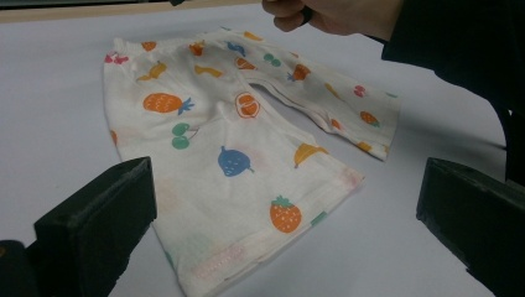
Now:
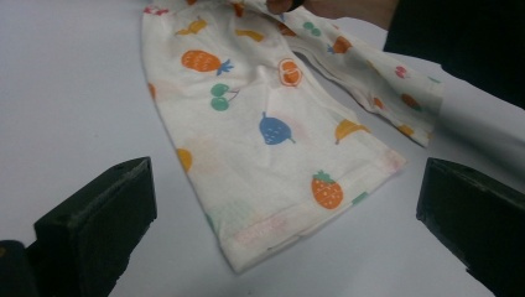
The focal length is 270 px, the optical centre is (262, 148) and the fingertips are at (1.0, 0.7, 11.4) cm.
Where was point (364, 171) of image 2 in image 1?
[323, 191]
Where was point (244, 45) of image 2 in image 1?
[204, 82]
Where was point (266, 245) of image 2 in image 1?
[224, 276]
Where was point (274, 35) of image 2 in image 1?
[232, 71]
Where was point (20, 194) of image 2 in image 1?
out of view
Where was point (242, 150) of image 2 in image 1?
[201, 185]
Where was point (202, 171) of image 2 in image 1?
[162, 210]
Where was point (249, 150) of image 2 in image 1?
[209, 184]
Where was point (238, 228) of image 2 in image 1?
[196, 262]
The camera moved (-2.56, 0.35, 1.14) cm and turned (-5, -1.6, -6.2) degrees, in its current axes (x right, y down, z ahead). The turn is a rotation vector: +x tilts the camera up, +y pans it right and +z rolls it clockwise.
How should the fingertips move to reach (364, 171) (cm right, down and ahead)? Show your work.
Same point in image 1: (323, 191)
Lens distortion: small
Corrected for the turn = (323, 191) rotated by (5, 1.6, 6.2) degrees = (327, 174)
Disparity in x = 327 − 364 = -37 px
Pixels from centre = 327 − 262 = 65 px
Depth = (focal length × move right − pixels from centre × move ahead) ÷ disparity = (270 × (-2.56) − 65 × 1.14) ÷ (-37) = (-691.2 − 74.1) ÷ (-37) = -765.3 ÷ (-37) = 20.7 cm
Right of the camera = (x − centre x) × depth ÷ focal length = (364 − 262) × 20.7 ÷ 270 = 7.8 cm
Down from the camera = (y − centre y) × depth ÷ focal length = (171 − 148) × 20.7 ÷ 270 = 1.8 cm
Offset = (right, down, depth) − fingertips = (7.8, 1.8, 20.7) − (1.0, 0.7, 11.4) = (6.8, 1.1, 9.3) cm
Between the fingers? no
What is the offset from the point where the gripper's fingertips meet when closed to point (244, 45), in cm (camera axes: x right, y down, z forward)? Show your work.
Same point in image 1: (204, 82)
Lens distortion: small
Corrected for the turn = (204, 82) rotated by (5, 1.6, 6.2) degrees = (219, 51)
Disparity in x = 219 − 244 = -25 px
Pixels from centre = 219 − 262 = -43 px
Depth = (focal length × move right − pixels from centre × move ahead) ÷ disparity = (270 × (-2.56) − (-43) × 1.14) ÷ (-25) = (-691.2 − (-49.02)) ÷ (-25) = -642.18 ÷ (-25) = 25.7 cm
Right of the camera = (x − centre x) × depth ÷ focal length = (244 − 262) × 25.7 ÷ 270 = -1.7 cm
Down from the camera = (y − centre y) × depth ÷ focal length = (45 − 148) × 25.7 ÷ 270 = -9.8 cm
Offset = (right, down, depth) − fingertips = (-1.7, -9.8, 25.7) − (1.0, 0.7, 11.4) = (-2.7, -10.5, 14.3) cm
Between the fingers? no
